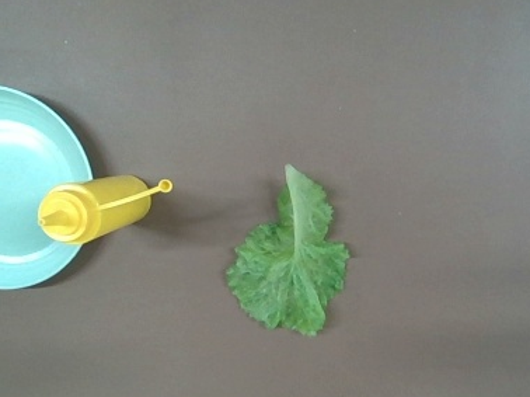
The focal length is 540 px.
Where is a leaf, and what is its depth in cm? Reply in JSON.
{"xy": [285, 274], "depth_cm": 54.9}
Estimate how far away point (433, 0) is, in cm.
50.7
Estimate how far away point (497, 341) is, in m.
0.572
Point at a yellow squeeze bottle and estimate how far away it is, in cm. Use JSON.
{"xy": [80, 211], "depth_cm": 40.0}
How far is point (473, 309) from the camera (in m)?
0.565
